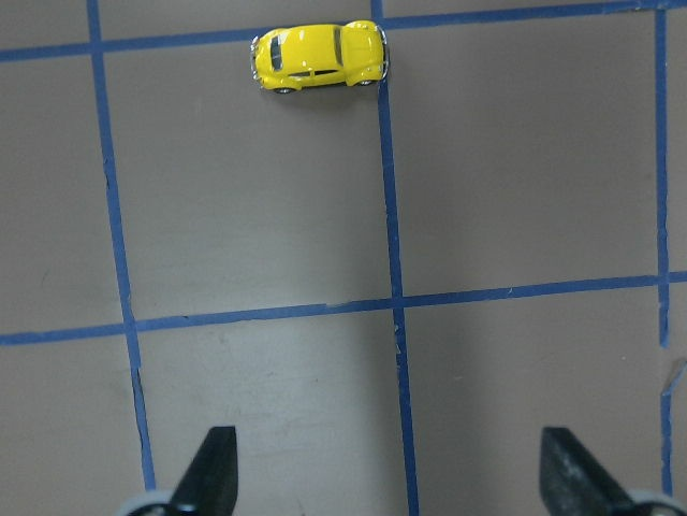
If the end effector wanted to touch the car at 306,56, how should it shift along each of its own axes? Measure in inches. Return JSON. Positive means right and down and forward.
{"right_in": -1.8, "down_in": -7.5, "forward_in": 10.1}
